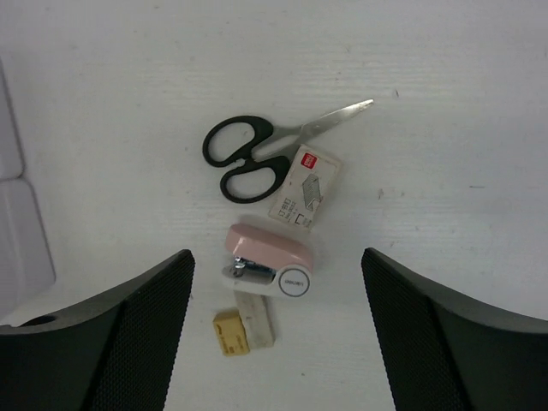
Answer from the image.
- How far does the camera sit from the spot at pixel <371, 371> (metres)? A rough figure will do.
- 0.27 metres.
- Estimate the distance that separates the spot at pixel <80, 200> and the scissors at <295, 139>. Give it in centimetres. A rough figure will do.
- 17 centimetres.
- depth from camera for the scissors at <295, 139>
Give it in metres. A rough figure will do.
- 0.23 metres.
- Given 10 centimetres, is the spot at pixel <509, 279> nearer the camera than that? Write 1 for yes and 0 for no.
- 0
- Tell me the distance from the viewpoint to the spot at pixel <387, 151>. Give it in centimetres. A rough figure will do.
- 22 centimetres.
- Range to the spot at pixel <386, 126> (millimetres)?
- 220 millimetres.
